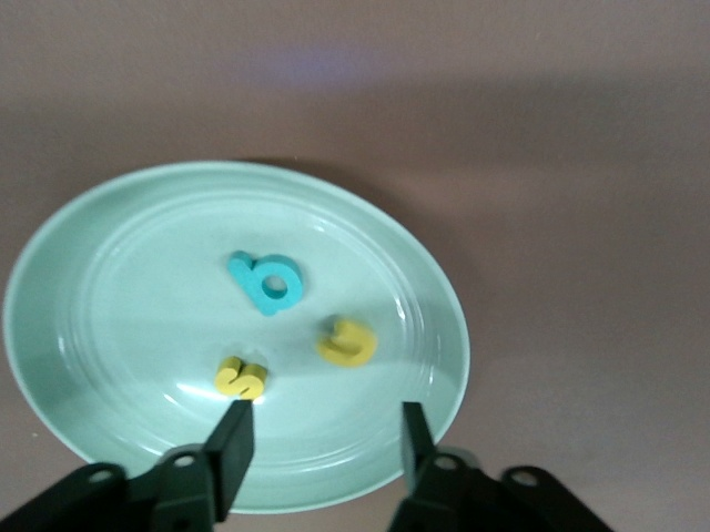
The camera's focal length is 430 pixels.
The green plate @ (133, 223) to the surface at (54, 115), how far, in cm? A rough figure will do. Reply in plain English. Around 5cm.
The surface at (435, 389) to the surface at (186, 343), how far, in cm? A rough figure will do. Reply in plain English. Around 12cm.
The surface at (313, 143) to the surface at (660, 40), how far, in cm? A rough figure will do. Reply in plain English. Around 13cm.
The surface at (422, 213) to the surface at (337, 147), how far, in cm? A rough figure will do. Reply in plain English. Around 4cm.
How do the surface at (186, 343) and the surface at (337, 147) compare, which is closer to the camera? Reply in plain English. The surface at (337, 147).
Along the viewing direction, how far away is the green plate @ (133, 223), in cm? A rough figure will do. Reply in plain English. Approximately 17cm.
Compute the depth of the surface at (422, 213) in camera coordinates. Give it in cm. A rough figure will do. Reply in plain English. Approximately 18cm.
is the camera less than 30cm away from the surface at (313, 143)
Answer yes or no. yes
